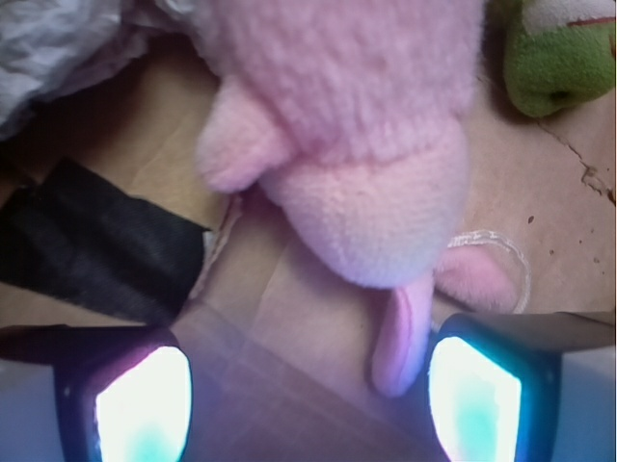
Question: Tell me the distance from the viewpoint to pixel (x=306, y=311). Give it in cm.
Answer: approximately 8.3 centimeters

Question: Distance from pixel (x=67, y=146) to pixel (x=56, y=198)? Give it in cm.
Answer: approximately 1.5 centimeters

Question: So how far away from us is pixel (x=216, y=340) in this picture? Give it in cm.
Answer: approximately 8.2 centimeters

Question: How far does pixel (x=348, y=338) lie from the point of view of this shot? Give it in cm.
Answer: approximately 8.3 centimeters

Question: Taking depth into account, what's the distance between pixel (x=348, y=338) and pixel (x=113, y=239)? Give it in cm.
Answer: approximately 6.6 centimeters

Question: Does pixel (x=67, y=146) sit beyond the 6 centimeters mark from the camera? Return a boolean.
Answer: true

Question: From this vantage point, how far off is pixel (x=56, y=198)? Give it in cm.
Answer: approximately 8.1 centimeters

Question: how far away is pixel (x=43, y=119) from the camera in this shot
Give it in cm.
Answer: approximately 8.3 centimeters

